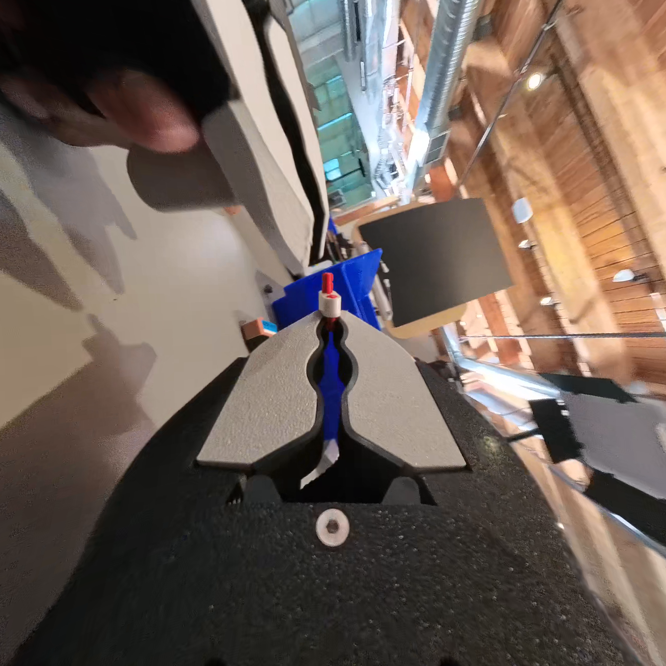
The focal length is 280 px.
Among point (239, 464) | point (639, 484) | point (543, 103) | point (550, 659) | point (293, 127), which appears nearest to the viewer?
point (550, 659)

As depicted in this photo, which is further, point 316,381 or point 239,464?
point 316,381

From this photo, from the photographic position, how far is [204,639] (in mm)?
38

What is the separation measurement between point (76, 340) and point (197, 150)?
0.288ft

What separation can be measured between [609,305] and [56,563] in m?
4.394

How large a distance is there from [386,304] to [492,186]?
194.44 inches

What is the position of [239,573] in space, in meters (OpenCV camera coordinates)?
(-0.015, 0.038, 0.044)

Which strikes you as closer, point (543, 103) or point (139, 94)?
point (139, 94)

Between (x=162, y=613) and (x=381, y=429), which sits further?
(x=381, y=429)

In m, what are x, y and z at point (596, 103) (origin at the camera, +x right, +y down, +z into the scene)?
(2.001, -1.743, 2.123)

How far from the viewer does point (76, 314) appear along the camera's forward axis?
115 mm

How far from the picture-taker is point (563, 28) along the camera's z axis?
7.027 feet

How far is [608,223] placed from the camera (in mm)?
2796

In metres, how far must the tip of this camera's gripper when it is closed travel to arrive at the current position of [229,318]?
0.129

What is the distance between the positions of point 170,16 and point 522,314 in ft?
17.193

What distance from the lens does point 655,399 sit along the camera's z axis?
49.5cm

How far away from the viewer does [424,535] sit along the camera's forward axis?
4.9 centimetres

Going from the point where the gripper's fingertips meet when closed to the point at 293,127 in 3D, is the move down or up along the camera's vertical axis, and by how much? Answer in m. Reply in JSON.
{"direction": "up", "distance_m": 0.076}

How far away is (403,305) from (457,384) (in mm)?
1271

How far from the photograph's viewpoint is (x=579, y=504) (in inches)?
183.53

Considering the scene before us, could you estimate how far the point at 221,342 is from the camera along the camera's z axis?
215 millimetres

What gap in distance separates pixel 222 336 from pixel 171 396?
78mm

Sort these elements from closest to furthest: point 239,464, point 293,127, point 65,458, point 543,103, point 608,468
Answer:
point 239,464
point 65,458
point 293,127
point 608,468
point 543,103

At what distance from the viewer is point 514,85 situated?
2.532 m

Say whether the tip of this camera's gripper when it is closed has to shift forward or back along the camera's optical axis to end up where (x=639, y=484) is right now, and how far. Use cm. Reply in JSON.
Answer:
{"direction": "forward", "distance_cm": 43.9}

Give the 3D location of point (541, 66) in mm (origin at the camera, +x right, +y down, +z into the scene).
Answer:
(2130, -2722, 2857)

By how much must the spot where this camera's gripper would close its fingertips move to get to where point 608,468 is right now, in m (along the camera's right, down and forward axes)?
(0.646, 0.326, 0.510)
